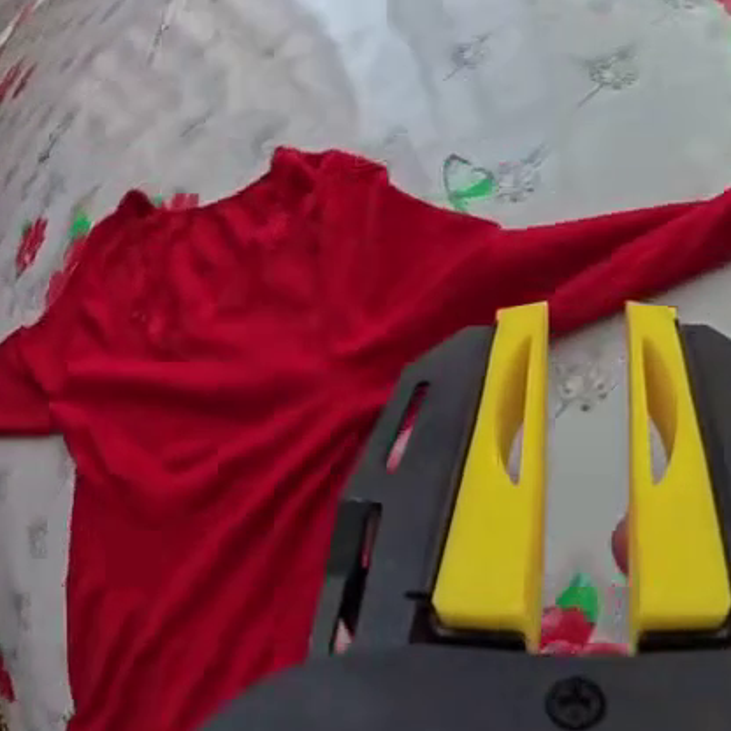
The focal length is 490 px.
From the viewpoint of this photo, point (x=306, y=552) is 42.4 centimeters away.
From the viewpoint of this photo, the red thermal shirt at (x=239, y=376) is 49.1 centimeters away.
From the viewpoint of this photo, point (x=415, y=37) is 49.6 centimeters away.
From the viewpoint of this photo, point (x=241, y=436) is 48.0 centimeters away.
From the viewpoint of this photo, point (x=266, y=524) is 44.6 centimeters away.
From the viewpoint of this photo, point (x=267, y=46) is 61.4 centimeters away.
